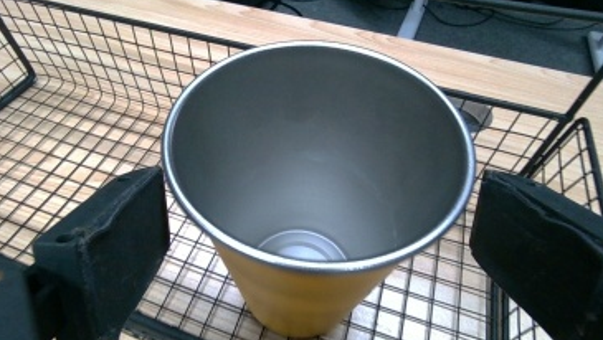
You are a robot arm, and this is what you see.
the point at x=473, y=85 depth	30.3 cm
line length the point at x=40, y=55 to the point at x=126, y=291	33.9 cm
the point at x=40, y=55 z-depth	31.2 cm
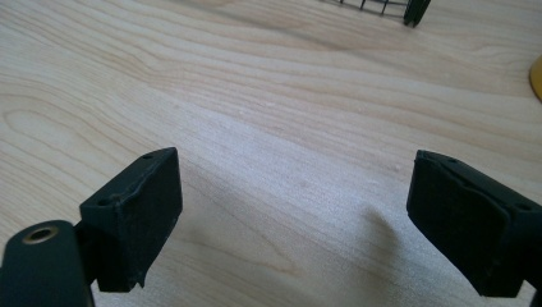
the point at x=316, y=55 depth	15.4 cm
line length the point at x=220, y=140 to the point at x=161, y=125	3.0 cm
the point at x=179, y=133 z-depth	12.9 cm
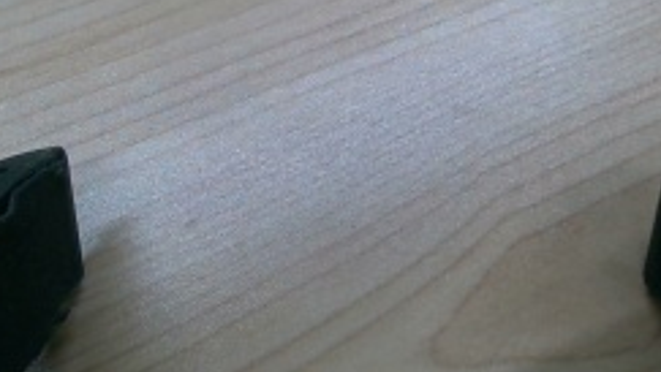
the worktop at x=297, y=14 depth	11.8 cm
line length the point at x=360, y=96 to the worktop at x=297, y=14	2.3 cm
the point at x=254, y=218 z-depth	10.2 cm
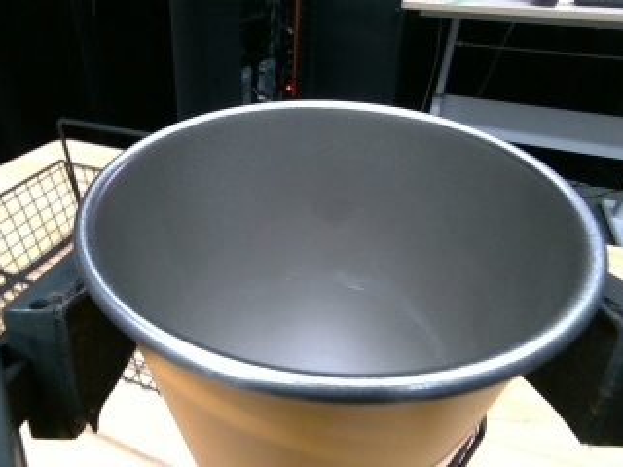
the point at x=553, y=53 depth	168.7 cm
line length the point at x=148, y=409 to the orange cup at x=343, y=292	20.1 cm
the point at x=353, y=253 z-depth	12.7 cm
